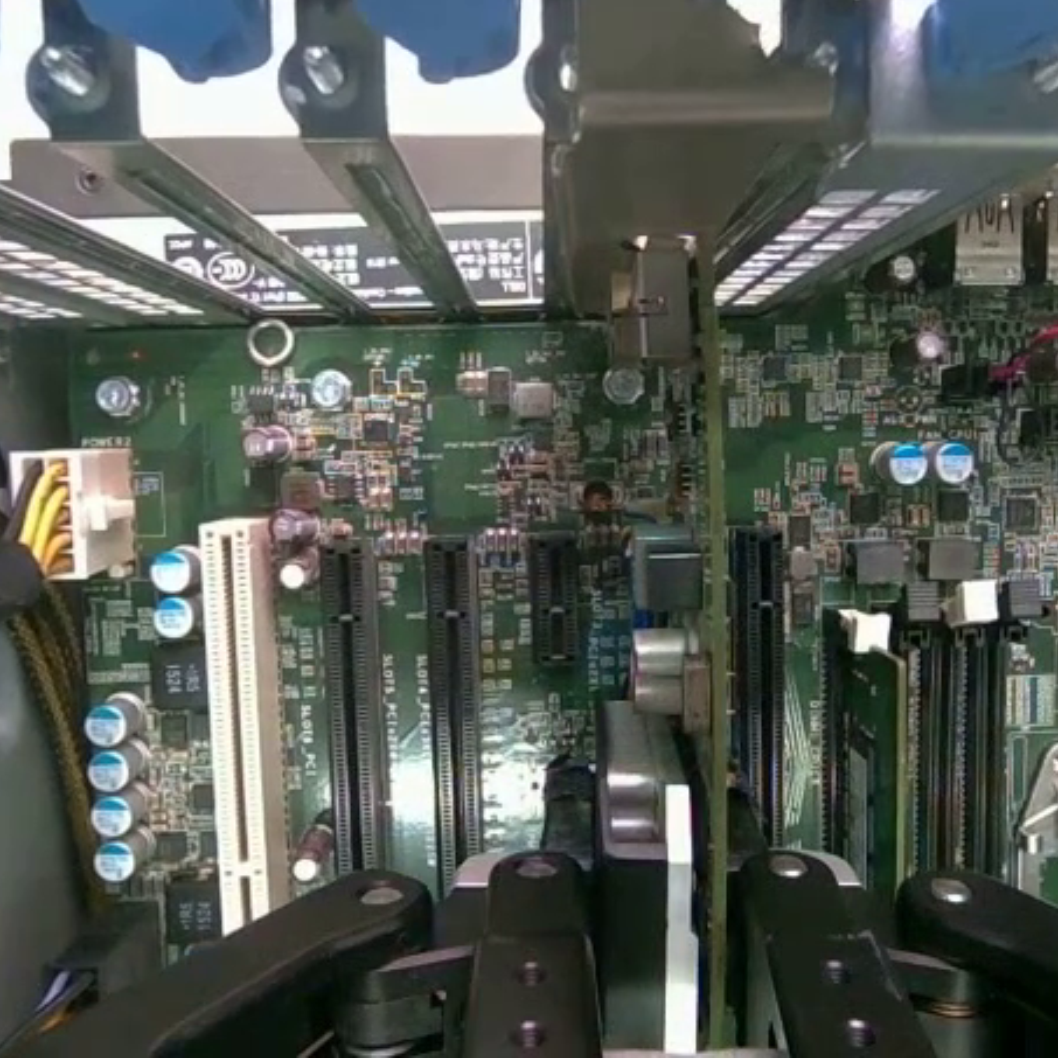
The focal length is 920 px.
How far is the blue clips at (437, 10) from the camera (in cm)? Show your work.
Actual span ≈ 1.2 cm
Opposite edges: (358, 10), (519, 10)
Apparent span = 519 − 358 = 161 px
Depth = focal length × actual span ÷ apparent span = 920 × 1.2 ÷ 161 = 6.9 cm
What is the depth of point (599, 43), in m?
0.073
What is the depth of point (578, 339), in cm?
18.4
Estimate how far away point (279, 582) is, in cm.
18.2
